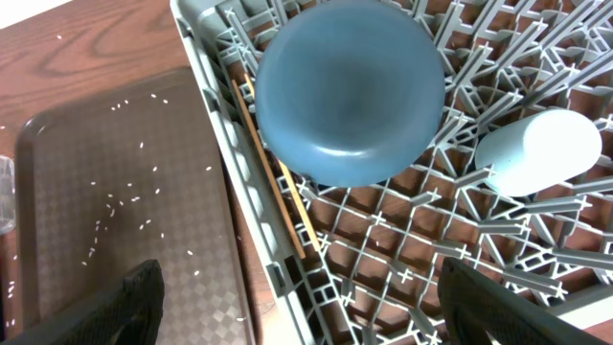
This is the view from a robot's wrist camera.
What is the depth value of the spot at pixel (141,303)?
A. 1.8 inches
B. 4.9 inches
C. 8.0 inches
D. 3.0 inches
D
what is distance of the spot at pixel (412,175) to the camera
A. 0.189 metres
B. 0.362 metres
B
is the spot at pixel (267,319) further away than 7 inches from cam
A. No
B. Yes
B
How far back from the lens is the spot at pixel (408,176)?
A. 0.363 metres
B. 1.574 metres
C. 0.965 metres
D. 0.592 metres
A
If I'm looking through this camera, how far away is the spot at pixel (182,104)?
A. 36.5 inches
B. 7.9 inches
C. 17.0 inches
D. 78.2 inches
C
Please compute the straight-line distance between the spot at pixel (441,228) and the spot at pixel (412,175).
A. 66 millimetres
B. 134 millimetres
A
